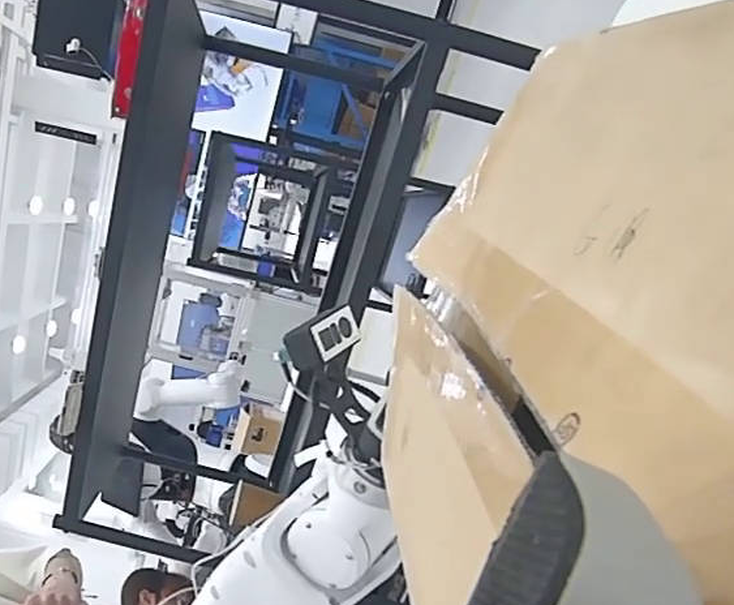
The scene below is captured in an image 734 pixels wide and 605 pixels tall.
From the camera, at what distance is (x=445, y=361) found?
274 mm

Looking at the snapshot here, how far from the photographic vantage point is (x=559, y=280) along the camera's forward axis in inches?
8.21

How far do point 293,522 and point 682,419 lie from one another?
473 mm

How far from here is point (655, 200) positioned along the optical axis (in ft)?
0.596

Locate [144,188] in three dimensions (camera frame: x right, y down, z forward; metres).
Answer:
(-0.290, -0.144, 0.831)

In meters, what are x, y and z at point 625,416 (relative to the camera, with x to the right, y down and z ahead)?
(0.056, 0.027, 0.148)

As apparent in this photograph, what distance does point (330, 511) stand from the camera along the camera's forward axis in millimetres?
527

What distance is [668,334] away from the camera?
14.9 cm

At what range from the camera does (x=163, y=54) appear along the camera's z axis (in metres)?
0.801

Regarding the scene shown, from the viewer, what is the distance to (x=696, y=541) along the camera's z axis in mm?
123

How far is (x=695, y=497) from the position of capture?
12.5 cm

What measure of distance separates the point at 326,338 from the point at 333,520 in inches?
6.16

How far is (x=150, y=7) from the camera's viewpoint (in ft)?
2.514

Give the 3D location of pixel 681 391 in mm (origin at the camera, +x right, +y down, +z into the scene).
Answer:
(61, 19, 136)

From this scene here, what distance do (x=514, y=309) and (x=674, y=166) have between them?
0.066m
